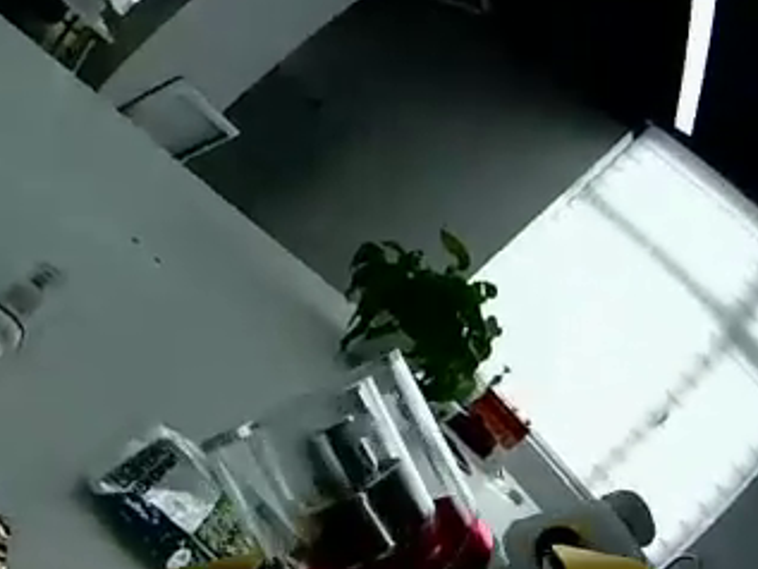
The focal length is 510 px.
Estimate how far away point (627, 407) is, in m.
2.306
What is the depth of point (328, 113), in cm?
320.4
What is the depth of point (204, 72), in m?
2.420
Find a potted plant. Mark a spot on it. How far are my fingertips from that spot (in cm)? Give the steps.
Where the fingertips would meet: pixel (400, 522), depth: about 12.4 cm
Potted plant: pixel (424, 309), depth: about 98.6 cm
Ahead = object depth - fingertip depth = 98.6 - 12.4 = 86.2 cm
Right of the fingertips: about 3.0 cm
Down from the fingertips: about -8.4 cm
Total distance = sqrt(ahead^2 + right^2 + down^2) = sqrt(86.2^2 + 3.0^2 + (-8.4)^2) = 86.7 cm
